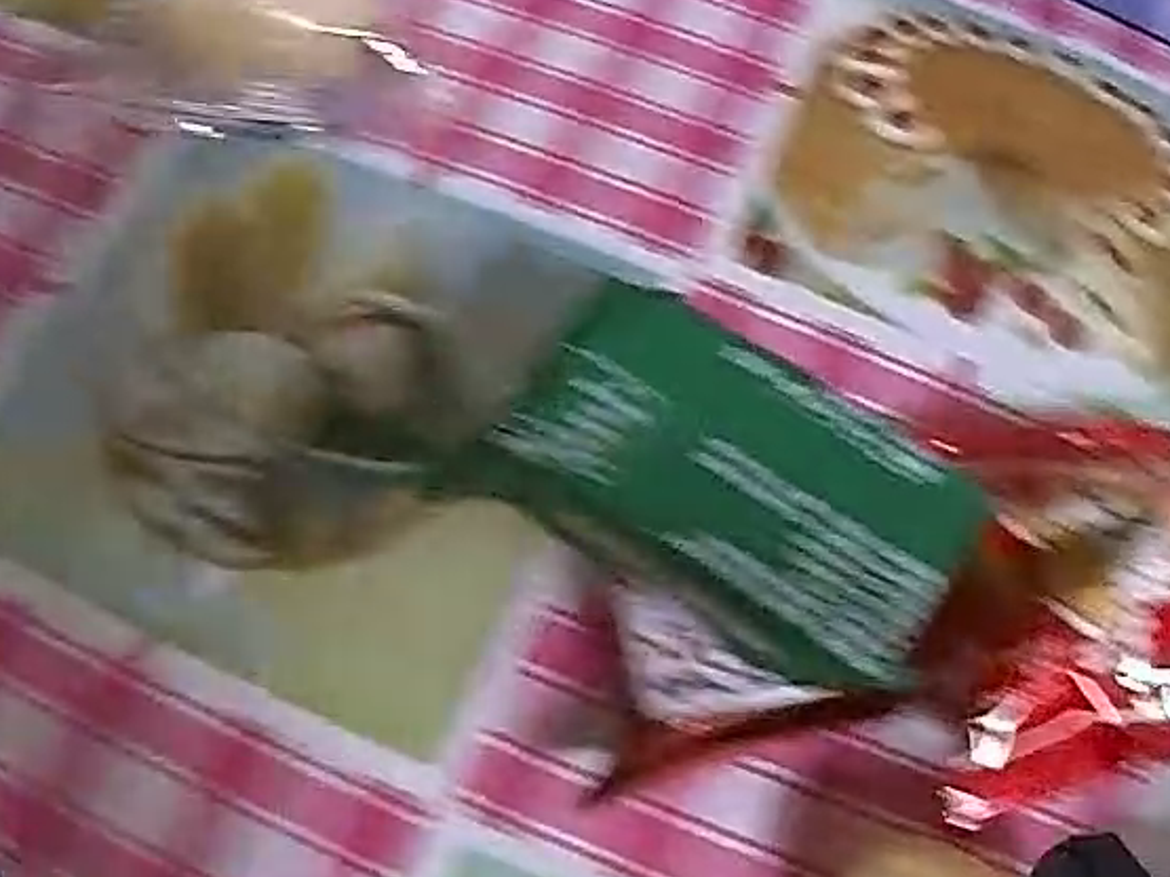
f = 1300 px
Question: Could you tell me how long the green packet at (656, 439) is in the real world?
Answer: 7.2cm

